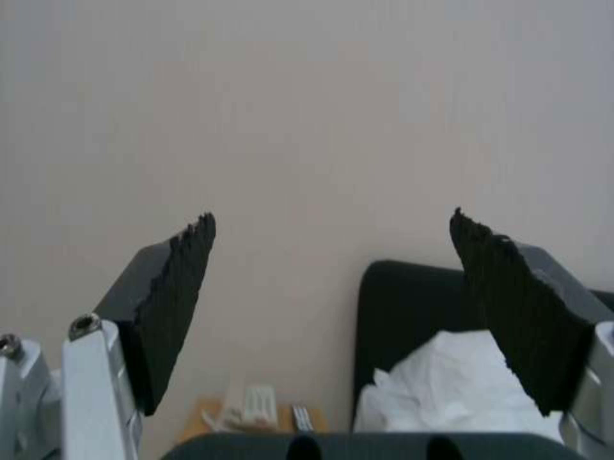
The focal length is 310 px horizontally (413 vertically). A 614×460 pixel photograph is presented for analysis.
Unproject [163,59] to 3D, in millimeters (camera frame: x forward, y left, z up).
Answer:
(1036, 489, 434)

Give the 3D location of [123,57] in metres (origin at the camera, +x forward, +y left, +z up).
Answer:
(1.026, 0.617, 0.435)

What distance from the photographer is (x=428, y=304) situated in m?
1.03

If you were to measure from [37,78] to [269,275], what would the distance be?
0.91 m

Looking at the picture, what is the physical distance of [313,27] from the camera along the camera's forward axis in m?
1.07

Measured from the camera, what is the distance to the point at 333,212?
110.2 centimetres

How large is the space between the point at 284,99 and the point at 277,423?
0.78 meters

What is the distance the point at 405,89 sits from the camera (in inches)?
43.68

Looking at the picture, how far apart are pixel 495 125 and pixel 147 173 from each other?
1.25 m

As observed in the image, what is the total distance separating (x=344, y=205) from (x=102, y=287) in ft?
2.72

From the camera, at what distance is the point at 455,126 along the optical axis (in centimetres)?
113.0

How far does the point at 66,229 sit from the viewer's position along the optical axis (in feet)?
3.28

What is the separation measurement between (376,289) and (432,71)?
2.042 ft

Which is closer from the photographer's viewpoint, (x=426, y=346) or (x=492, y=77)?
(x=426, y=346)

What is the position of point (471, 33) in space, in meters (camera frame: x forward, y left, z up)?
(1.114, -0.587, 0.535)

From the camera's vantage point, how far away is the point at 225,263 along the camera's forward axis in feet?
3.44

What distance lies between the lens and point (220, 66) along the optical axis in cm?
105.5

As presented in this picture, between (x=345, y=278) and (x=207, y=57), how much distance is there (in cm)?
74.2

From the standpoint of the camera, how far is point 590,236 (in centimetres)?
119.9

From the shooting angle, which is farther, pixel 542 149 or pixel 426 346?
pixel 542 149
